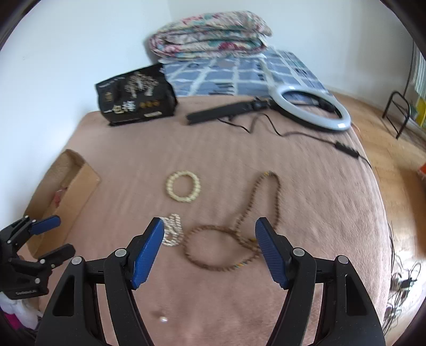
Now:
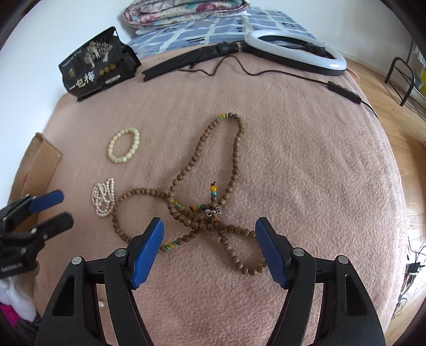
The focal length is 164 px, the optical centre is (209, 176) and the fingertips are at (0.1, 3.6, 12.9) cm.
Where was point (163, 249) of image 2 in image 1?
[233, 267]
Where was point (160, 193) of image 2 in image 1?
[227, 229]
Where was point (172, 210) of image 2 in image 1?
[241, 241]
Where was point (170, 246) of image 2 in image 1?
[239, 265]
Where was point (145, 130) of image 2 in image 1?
[203, 176]
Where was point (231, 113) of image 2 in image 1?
[271, 171]
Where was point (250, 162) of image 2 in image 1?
[286, 208]
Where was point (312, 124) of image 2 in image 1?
[324, 180]
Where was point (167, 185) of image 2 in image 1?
[231, 223]
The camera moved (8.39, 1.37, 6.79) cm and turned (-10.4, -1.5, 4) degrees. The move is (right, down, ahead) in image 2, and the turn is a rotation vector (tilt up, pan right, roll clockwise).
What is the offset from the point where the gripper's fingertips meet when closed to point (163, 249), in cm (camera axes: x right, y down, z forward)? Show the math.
Same point in image 1: (233, 267)
Lens distortion: too large to triangulate
Depth by eye ≈ 13.3 cm
Right of the camera ≈ -4.1 cm
Down from the camera ≈ 6.5 cm
From the fingertips = (right, down, depth) - fingertips = (-4.1, 6.5, 13.3) - (0.1, 3.6, 12.9) = (-4.2, 2.9, 0.4) cm
Between the fingers? no
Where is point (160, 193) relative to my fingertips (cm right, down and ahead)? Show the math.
Same point in image 1: (227, 229)
Lens distortion: small
Corrected for the turn = (227, 229) rotated by (10.4, 1.5, -4) degrees = (233, 196)
Shift in x = 233 - 160 = 73 px
Pixels from centre = 233 - 209 = 24 px
Depth = (focal length · move right - pixels from centre · move ahead) / shift = (164 · 8.39 - 24 · 6.79) / 73 = (1375.96 - 162.96) / 73 = 1213 / 73 = 16.6 cm
Right of the camera ≈ -5.2 cm
Down from the camera ≈ 1.7 cm
From the fingertips = (right, down, depth) - fingertips = (-5.2, 1.7, 16.6) - (0.1, 3.6, 12.9) = (-5.3, -1.9, 3.7) cm
Between the fingers? no
